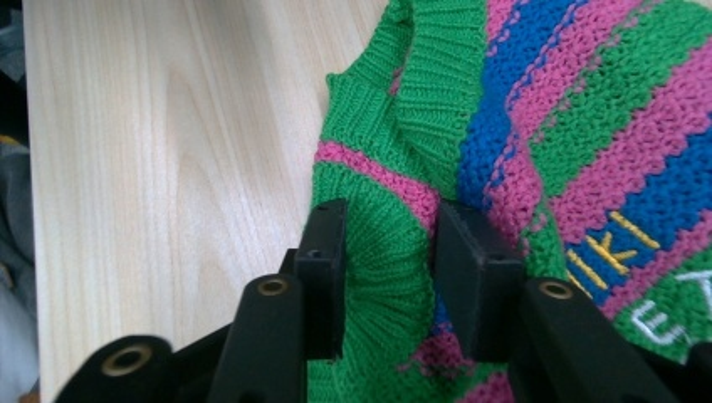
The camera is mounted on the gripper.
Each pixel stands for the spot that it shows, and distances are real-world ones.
Q1. What is the Euclidean distance between point x=435, y=217 and point x=143, y=237? Reply in plain English.
A1. Somewhere around 11 centimeters.

Q2. Does point x=235, y=232 fall at a range of less than 7 centimeters from the camera? Answer yes or no.
A2. No.

Q3. Checking: how far is point x=143, y=237 from my camera right now? Reply in plain English.
A3. Close to 14 centimeters.

Q4. Which one is more distant from the lens: point x=462, y=153 or point x=272, y=61? Reply in plain English.
A4. It would be point x=272, y=61.

Q5. Based on this photo, what's the distance between point x=42, y=215 and point x=235, y=232? Reply in plain English.
A5. Just about 8 centimeters.

Q6. Has point x=42, y=215 got more than 7.7 centimeters of space between it and the camera? Answer yes or no.
A6. Yes.

Q7. Tell me the distance between the camera and point x=628, y=120. Reply in plain English.
A7. Looks like 10 centimeters.

